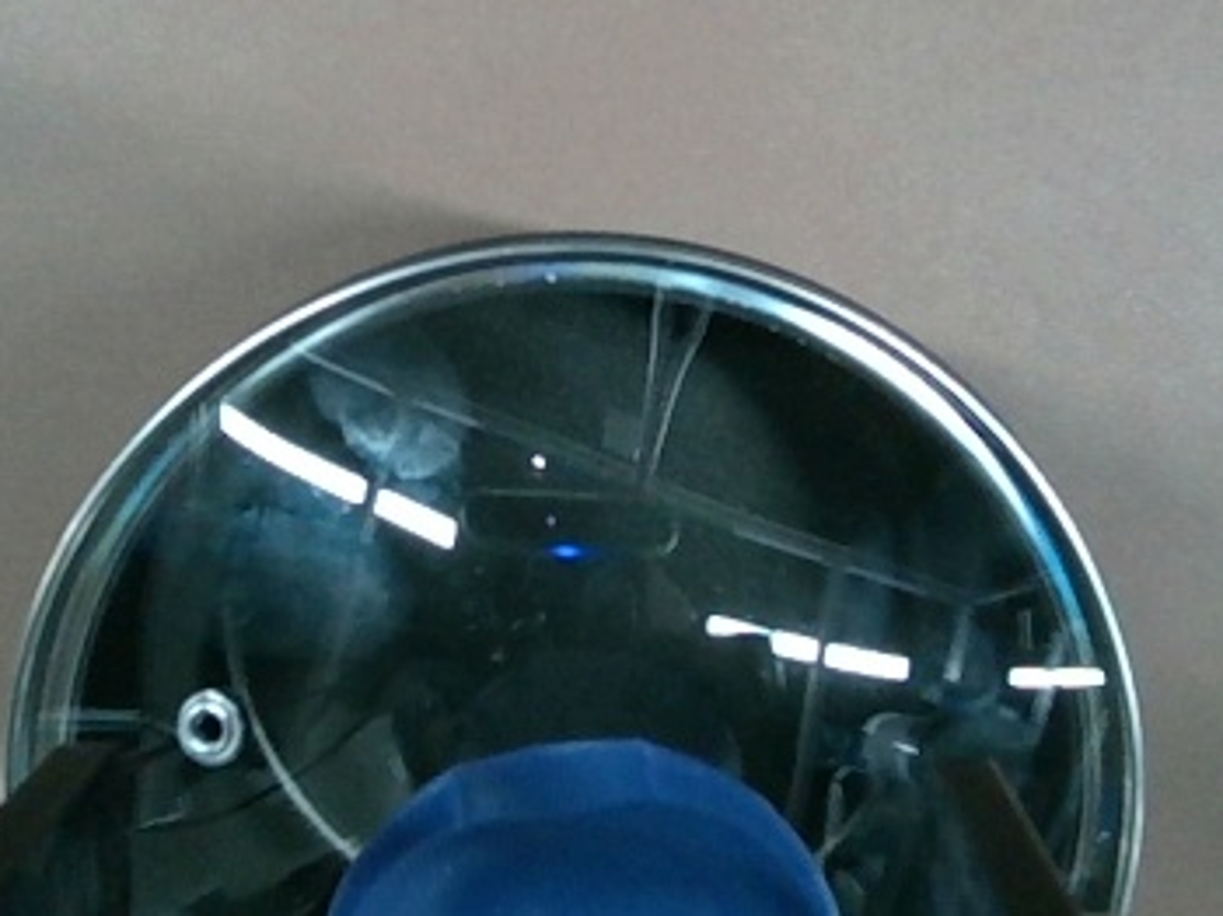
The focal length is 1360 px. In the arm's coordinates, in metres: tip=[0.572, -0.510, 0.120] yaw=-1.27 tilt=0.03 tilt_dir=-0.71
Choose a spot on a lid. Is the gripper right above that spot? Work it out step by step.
Lid: pixel (525, 491)
Going straight down, the gripper lands at: (526, 835)
Offset right in the image: about -0.002 m
Offset up in the image: about 0.027 m
Image right, in the arm's axes = (cos(yaw), sin(yaw)) = (cos(-1.27), sin(-1.27)) = (0.296, -0.955)
Image up, in the arm's axes = (-sin(yaw), cos(yaw)) = (0.955, 0.296)
Move = offset right * image right + offset up * image up = -0.002 * (0.296, -0.955) + 0.027 * (0.955, 0.296) = (0.025, 0.010) m
Goal = tip + move = (0.572, -0.510) + (0.025, 0.010) = (0.597, -0.500) m
Distance to move = sqrt(0.025^2 + 0.010^2) = 0.027 m
Lined up (within 0.02 m)? 0.027 >= 0.02, so no
